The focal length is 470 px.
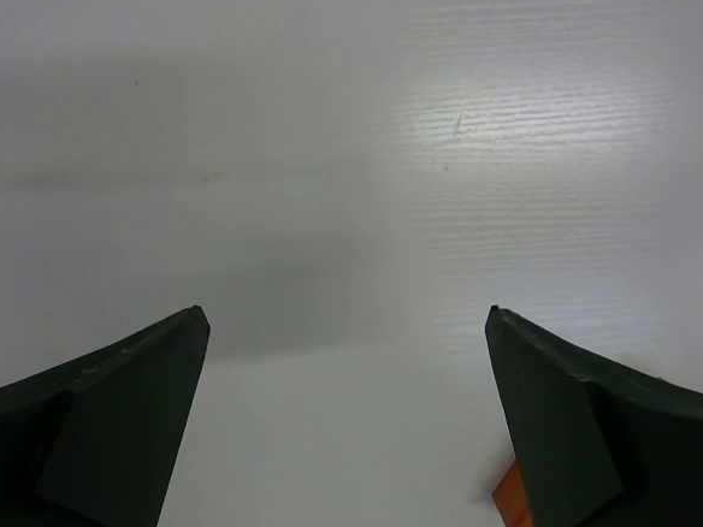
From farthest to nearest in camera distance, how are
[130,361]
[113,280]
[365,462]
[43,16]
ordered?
1. [365,462]
2. [113,280]
3. [43,16]
4. [130,361]

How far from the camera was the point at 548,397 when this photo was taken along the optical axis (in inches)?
3.89

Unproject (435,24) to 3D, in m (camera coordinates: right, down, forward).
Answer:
(0.038, -0.109, 0.213)

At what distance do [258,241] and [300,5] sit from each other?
111 millimetres

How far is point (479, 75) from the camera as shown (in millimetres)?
220

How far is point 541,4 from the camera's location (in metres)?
0.212

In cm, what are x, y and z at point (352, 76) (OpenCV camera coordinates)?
(0.0, -8.7, 21.8)

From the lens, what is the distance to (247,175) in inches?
8.99

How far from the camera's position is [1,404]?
76 millimetres

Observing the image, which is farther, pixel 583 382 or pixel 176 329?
pixel 176 329

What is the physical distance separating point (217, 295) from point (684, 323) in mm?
262

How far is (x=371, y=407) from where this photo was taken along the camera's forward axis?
27.0 cm

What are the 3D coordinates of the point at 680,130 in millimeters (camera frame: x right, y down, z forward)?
(167, -68, 232)

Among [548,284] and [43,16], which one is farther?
[548,284]

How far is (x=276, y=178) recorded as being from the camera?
230 millimetres

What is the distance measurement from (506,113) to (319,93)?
0.297ft

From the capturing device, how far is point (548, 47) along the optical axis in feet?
0.714

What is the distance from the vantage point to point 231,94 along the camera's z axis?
218 millimetres

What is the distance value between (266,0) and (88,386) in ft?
0.603

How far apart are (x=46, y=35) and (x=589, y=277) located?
0.943ft

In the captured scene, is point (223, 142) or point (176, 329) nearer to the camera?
point (176, 329)

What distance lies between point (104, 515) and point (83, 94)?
7.48 inches

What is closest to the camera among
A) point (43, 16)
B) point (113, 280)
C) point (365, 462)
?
point (43, 16)
